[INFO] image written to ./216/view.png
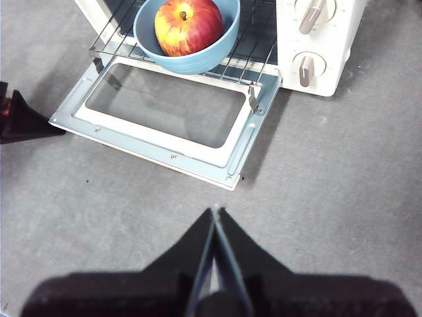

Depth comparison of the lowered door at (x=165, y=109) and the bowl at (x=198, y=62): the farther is the lowered door.
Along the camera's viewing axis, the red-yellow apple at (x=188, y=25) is 0.306 meters out.
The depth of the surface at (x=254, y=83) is 0.376 meters.
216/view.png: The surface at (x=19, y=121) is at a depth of 0.414 meters.
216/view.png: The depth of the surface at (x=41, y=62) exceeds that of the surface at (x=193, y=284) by 0.487 meters.
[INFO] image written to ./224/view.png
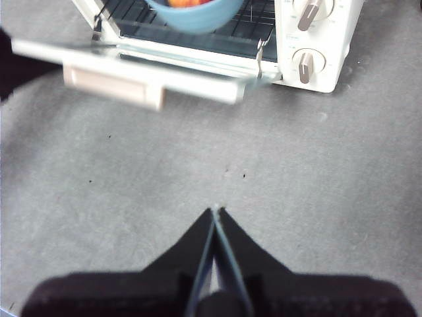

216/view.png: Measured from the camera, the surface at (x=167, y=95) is 0.468 meters away.
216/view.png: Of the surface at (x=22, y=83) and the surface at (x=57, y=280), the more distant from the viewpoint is the surface at (x=22, y=83).
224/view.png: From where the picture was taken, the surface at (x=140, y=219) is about 0.389 meters away.
